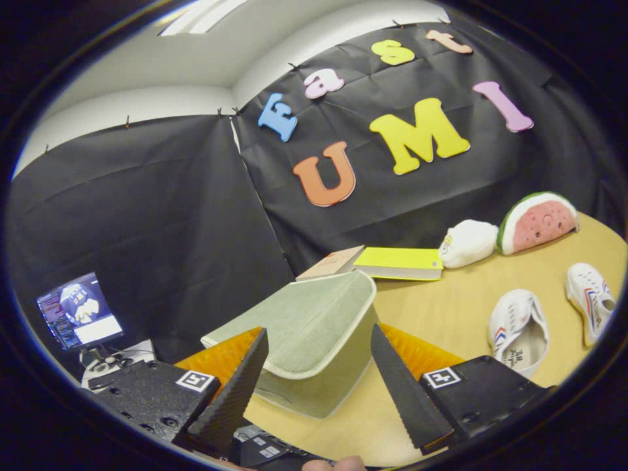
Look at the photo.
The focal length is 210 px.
In camera coordinates, the wooden table at (438, 307) has a depth of 37.4 cm.
Looking at point (183, 344) and the white plush at (468, 243), what sits nearer the lens is the white plush at (468, 243).
In terms of distance to the camera, between point (180, 260) and point (472, 216) the larger belongs to point (180, 260).
Measured from the camera, the closer of the yellow book at (403, 261) and point (381, 355) is point (381, 355).
distance from the yellow book at (403, 261) to the wooden table at (438, 307) is roughly 22.2 cm
Point (214, 178) has a depth from the camera of 107.6 cm.
Relative to the camera, point (325, 110) sits at a depth of 88.7 cm.
